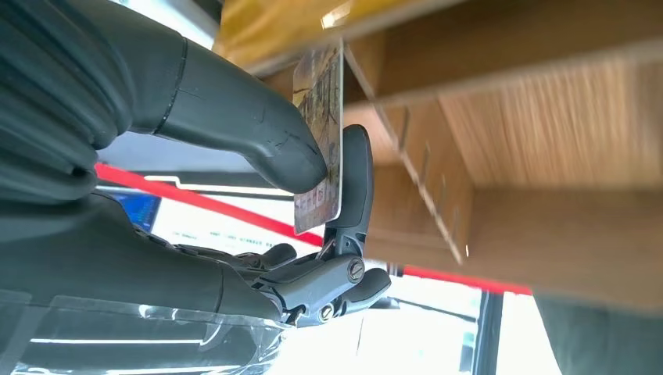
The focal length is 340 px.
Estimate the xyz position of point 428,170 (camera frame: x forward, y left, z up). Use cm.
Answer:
(18.1, -5.2, 1.2)

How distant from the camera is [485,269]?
0.748 ft

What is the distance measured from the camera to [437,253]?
24.9 cm

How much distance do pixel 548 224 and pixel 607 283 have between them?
0.143ft

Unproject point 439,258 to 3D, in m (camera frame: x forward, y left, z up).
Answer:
(0.248, -0.080, -0.049)

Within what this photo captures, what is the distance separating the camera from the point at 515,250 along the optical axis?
0.221 m

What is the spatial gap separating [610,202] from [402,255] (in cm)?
13.6

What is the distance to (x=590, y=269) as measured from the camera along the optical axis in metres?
0.194

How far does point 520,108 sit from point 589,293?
11.4cm

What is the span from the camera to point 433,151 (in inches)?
7.35

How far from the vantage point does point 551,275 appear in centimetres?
20.5

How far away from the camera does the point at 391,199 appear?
0.259 m

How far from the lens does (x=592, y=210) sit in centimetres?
20.3

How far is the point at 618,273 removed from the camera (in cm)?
18.6

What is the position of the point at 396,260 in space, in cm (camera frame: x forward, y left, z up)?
(26.6, -5.2, -5.4)

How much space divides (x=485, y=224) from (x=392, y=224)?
6.5 cm

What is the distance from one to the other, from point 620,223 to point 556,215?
31 millimetres
